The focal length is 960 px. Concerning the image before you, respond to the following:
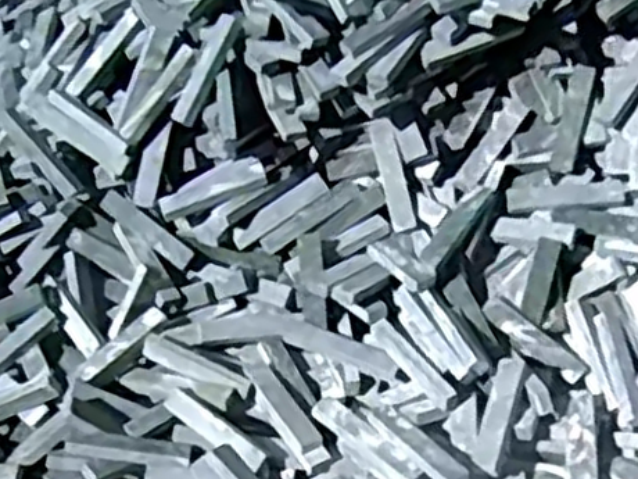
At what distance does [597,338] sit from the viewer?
527 millimetres

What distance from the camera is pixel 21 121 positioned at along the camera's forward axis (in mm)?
547

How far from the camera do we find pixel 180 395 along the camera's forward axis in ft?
1.640

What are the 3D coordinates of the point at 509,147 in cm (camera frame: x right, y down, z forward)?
(10.9, -5.2, 56.7)

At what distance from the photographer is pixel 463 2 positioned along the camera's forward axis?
0.516 meters

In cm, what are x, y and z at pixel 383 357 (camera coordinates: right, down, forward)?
(3.5, 6.3, 51.7)

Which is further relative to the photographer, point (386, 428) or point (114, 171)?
point (114, 171)

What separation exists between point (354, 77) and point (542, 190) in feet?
0.428

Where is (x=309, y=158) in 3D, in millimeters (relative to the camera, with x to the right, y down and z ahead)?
(-6, -46, 560)

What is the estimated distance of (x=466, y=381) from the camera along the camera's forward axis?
1.606 feet

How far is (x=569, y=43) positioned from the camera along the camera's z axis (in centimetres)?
56.6

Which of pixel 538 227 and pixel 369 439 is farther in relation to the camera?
pixel 538 227

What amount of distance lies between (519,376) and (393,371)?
0.065 m

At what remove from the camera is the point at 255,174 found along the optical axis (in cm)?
54.4

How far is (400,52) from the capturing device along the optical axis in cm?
51.7

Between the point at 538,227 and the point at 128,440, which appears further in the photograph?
the point at 538,227

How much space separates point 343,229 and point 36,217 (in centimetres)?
18.1

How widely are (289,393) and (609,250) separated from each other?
19.3cm

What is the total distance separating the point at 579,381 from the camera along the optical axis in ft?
1.724

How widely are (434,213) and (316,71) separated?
103 mm

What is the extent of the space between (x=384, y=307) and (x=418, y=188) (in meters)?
0.079
